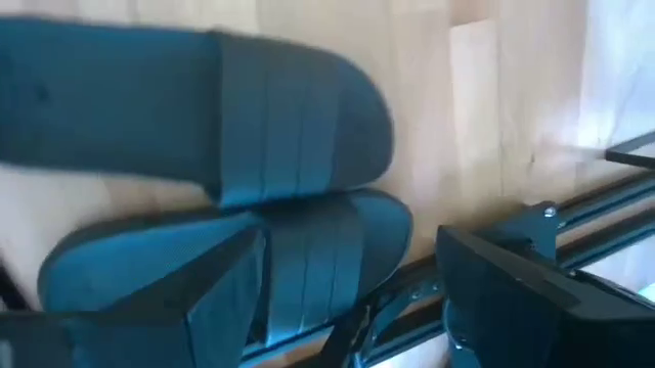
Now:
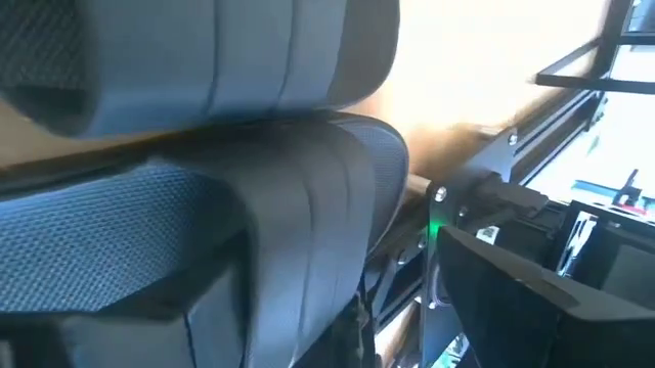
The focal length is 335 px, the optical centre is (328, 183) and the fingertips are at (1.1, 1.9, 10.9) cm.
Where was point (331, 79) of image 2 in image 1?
[330, 172]
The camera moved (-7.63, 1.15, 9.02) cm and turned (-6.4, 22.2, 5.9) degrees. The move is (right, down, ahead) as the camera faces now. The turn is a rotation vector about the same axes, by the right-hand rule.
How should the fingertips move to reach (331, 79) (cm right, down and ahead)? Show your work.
In image 1: (330, 172)
Lens distortion: small
With the camera's turn undone = (330, 172) rotated by (6.4, -22.2, -5.9) degrees = (190, 138)
Disparity in x = 190 − 331 = -141 px
Pixels from centre = 190 − 328 = -138 px
Depth = (focal length × move right − pixels from centre × move ahead) ÷ disparity = (335 × (-7.63) − (-138) × 9.02) ÷ (-141) = (-2556.05 − (-1244.76)) ÷ (-141) = -1311.29 ÷ (-141) = 9.3 cm
Right of the camera = (x − centre x) × depth ÷ focal length = (331 − 328) × 9.3 ÷ 335 = 0.1 cm
Down from the camera = (y − centre y) × depth ÷ focal length = (79 − 183) × 9.3 ÷ 335 = -2.9 cm
Offset = (right, down, depth) − fingertips = (0.1, -2.9, 9.3) − (1.1, 1.9, 10.9) = (-1.0, -4.8, -1.6) cm
Between the fingers? no
